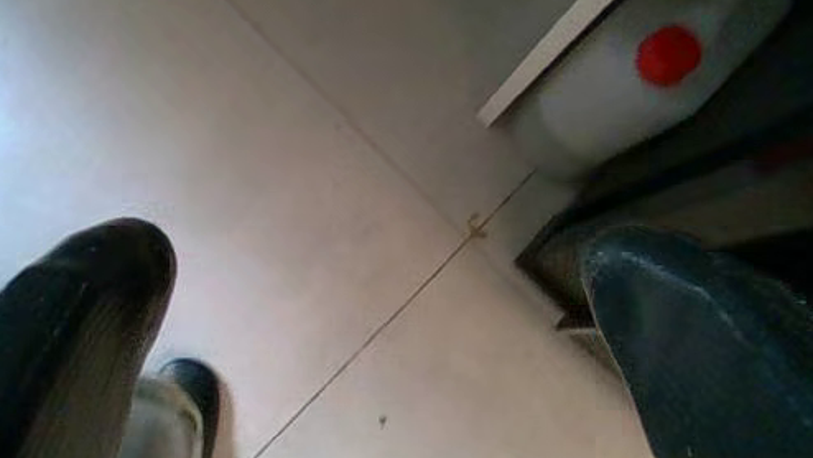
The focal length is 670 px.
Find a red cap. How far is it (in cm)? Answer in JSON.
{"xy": [670, 55], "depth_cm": 50.7}
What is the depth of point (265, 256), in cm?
69.0
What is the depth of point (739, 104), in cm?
49.7
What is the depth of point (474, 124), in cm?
74.6
